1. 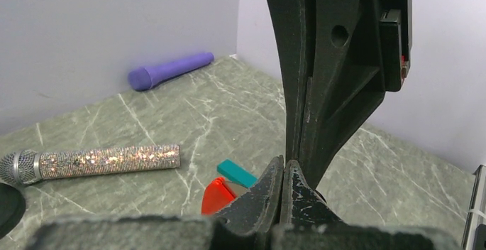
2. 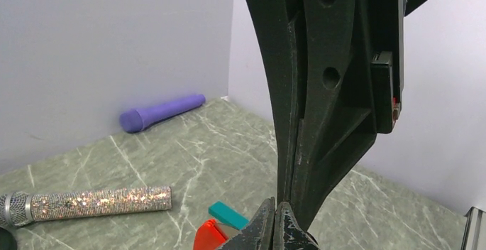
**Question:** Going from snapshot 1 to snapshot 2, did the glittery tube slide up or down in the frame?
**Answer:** down

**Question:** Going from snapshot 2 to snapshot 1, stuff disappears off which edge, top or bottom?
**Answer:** top

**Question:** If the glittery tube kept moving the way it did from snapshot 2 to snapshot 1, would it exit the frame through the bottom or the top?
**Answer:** the top

